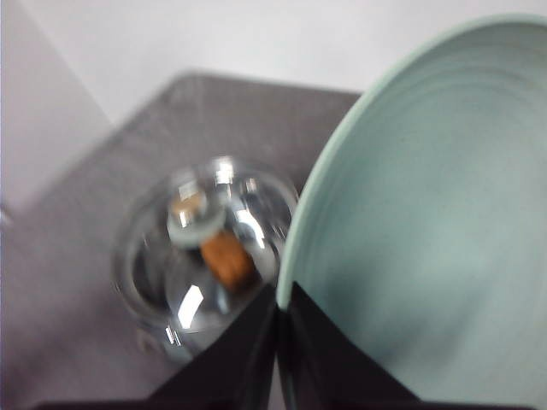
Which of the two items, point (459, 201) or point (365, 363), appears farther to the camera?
point (459, 201)

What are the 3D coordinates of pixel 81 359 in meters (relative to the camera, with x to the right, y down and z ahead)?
(-0.296, 0.231, 0.576)

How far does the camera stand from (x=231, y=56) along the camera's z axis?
916 mm

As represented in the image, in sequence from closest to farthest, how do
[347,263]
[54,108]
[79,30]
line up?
[347,263], [79,30], [54,108]

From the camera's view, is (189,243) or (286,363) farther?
(189,243)

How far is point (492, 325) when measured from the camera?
0.171 m

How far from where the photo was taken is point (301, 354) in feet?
0.275

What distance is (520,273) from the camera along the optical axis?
17.3 cm

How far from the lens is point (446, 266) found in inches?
6.50

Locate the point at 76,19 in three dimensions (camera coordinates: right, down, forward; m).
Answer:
(-0.608, -0.550, 1.153)

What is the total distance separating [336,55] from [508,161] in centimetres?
64.7

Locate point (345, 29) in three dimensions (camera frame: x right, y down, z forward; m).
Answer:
(0.116, -0.314, 0.699)

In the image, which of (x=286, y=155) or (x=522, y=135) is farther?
(x=286, y=155)

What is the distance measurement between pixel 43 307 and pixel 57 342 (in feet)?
0.294

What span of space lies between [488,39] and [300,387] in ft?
0.410

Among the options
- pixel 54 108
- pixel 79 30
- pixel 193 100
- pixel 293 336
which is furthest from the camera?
pixel 54 108

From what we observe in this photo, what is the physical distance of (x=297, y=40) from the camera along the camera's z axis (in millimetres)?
774

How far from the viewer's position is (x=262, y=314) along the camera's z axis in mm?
90

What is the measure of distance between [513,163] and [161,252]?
1.519 feet

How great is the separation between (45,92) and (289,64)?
1.063m

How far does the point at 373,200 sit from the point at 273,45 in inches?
29.64

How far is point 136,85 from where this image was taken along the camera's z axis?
1267 mm

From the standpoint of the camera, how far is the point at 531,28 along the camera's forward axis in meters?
0.131
